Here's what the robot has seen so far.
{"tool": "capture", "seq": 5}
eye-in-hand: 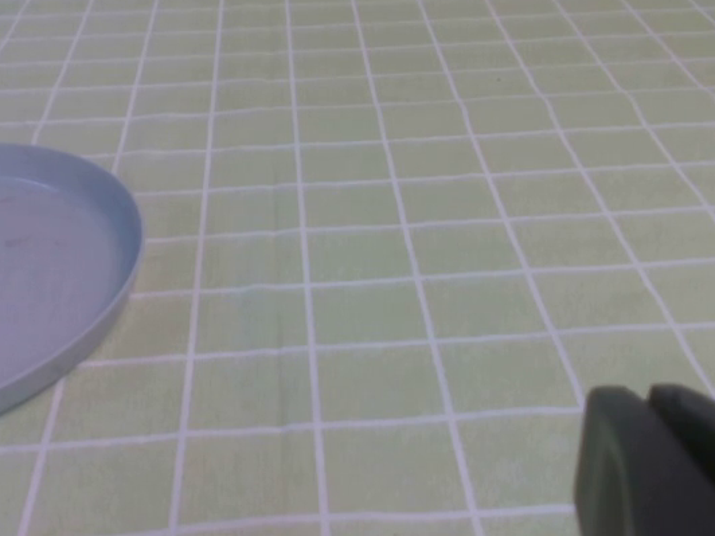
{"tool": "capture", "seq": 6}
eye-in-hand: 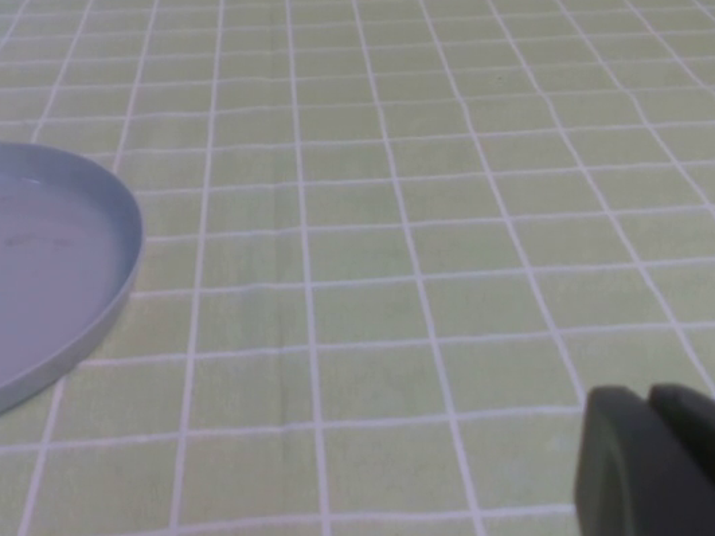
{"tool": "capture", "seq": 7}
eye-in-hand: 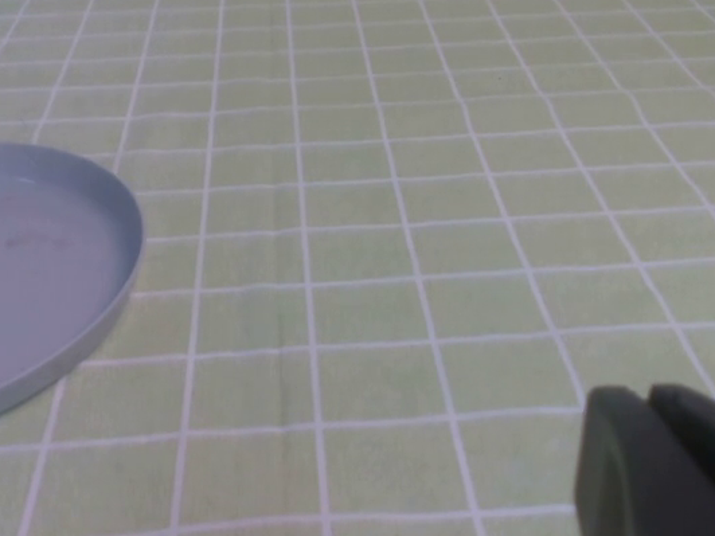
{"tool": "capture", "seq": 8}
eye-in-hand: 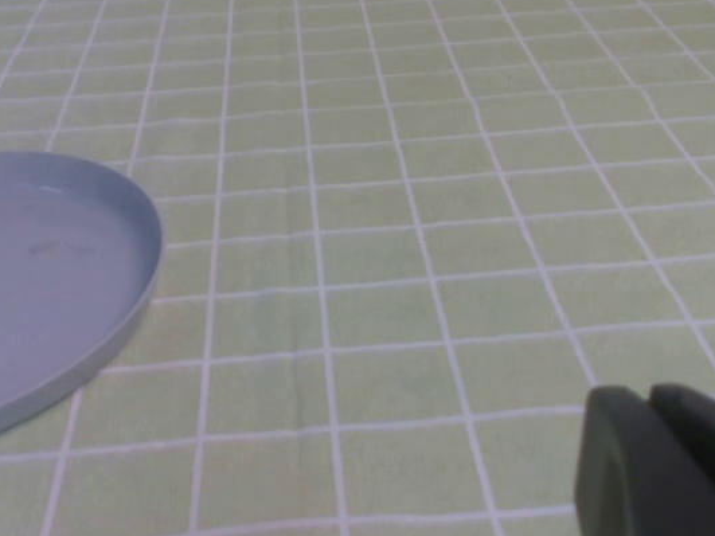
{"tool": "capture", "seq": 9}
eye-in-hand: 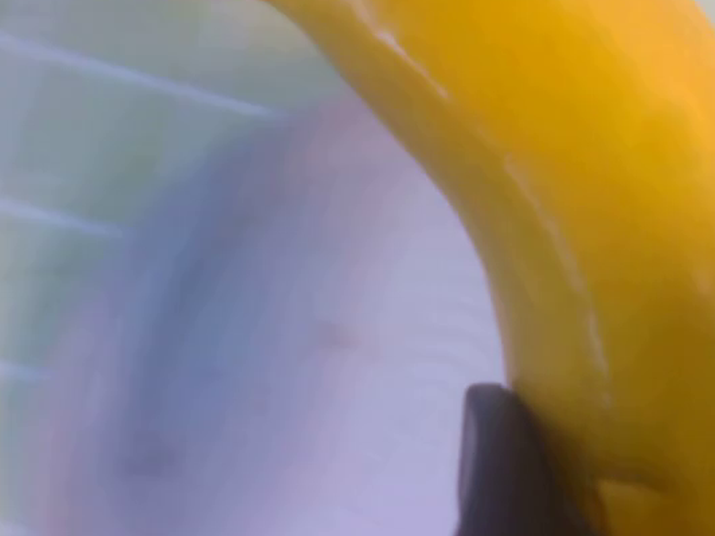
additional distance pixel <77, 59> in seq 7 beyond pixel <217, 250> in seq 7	14.4 centimeters
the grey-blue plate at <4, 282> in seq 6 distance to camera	35.8 centimeters
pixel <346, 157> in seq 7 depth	43.4 centimeters
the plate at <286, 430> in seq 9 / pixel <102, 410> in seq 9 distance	4.8 centimeters
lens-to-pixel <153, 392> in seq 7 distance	31.1 centimeters
